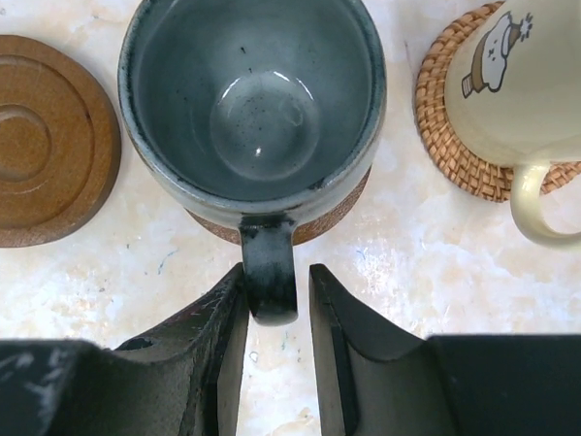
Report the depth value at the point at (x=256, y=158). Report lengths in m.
0.154 meters
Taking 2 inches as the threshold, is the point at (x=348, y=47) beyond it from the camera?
Yes
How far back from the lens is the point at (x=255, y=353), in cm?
21.2 centimeters
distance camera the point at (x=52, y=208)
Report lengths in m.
0.196 meters
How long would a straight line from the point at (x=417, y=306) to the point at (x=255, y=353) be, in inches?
3.7 inches
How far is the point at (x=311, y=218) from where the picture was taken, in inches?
5.1 inches
